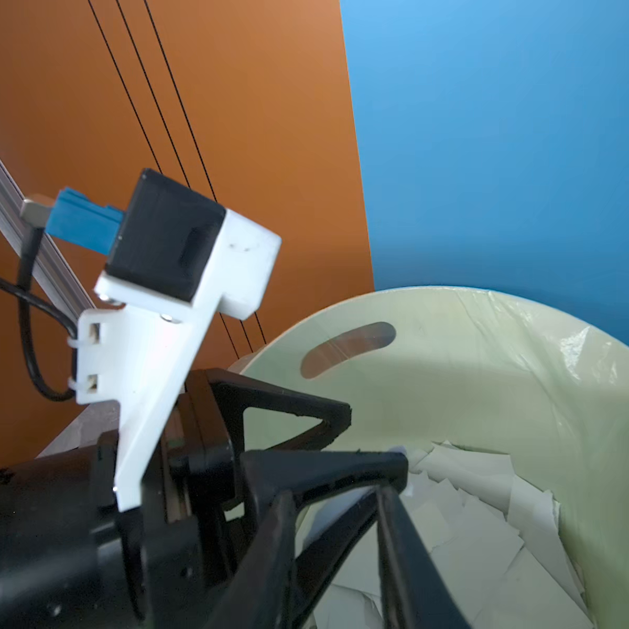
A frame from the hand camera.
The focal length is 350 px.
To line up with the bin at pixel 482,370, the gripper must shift right.
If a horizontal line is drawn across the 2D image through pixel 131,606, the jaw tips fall above it.
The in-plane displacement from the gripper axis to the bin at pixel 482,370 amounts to 12.1 centimetres right and 9.0 centimetres down.
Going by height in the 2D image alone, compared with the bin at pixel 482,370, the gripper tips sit lower.
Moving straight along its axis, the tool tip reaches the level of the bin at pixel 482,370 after 18.3 centimetres.
